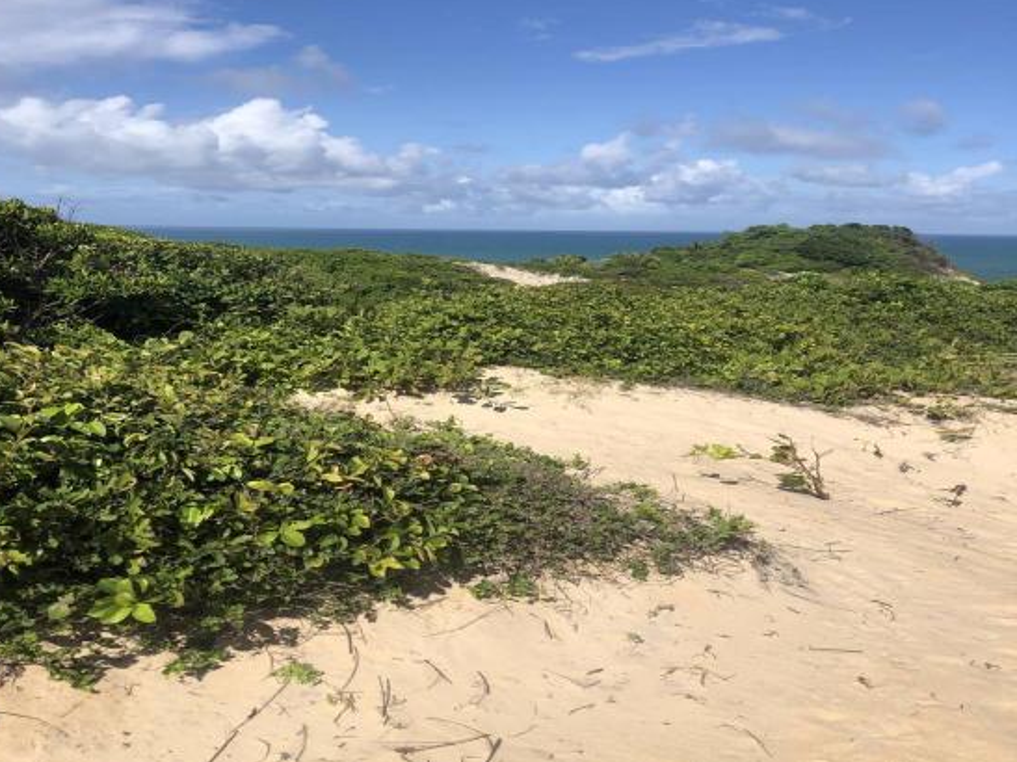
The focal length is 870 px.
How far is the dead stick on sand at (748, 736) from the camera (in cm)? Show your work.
Edge pixels: (721, 722), (772, 755)
Physical span ≈ 23.0 cm
Span in pixels = √((772 − 721)² + (755 − 722)²) = 61 px
Distance = focal length × physical span / span in pixels = 870 × 23.0 / 61 = 328.0 cm
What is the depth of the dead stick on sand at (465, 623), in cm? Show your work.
Edge pixels: (432, 636), (500, 608)
Physical span ≈ 33.3 cm
Span in pixels = √((500 − 432)² + (636 − 608)²) = 74 px
Distance = focal length × physical span / span in pixels = 870 × 33.3 / 74 = 391.5 cm
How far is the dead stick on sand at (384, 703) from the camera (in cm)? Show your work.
Edge pixels: (384, 676), (387, 725)
Physical span ≈ 19.1 cm
Span in pixels = √((387 − 384)² + (725 − 676)²) = 49 px
Distance = focal length × physical span / span in pixels = 870 × 19.1 / 49 = 339.1 cm
